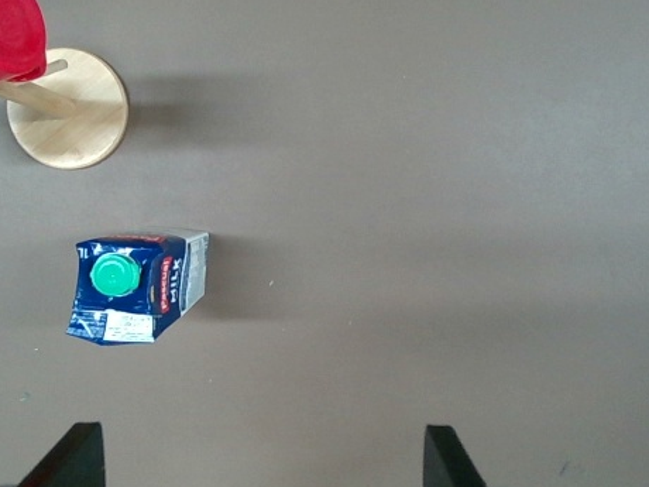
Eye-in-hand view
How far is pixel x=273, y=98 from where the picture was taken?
Somewhere near 58.3 cm.
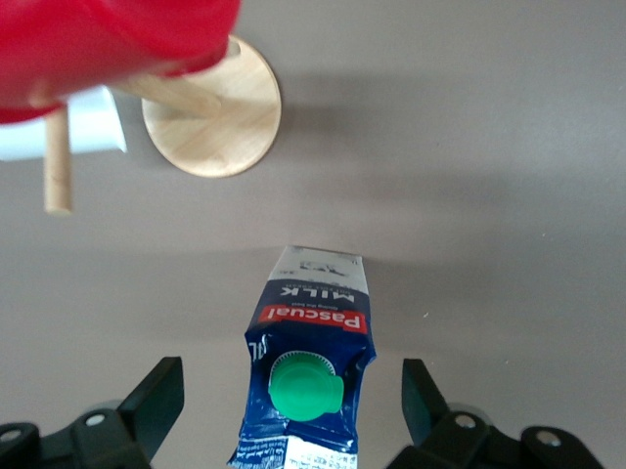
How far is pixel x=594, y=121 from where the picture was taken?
Somewhere near 33.4 cm.
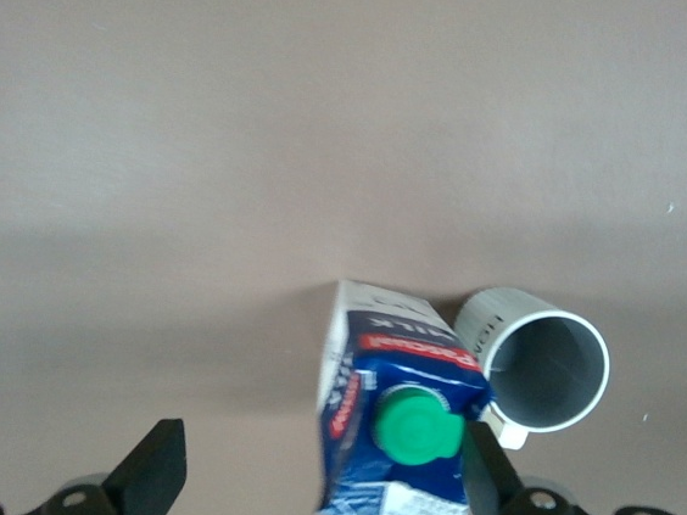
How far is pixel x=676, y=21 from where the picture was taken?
Somewhere near 36.2 cm.
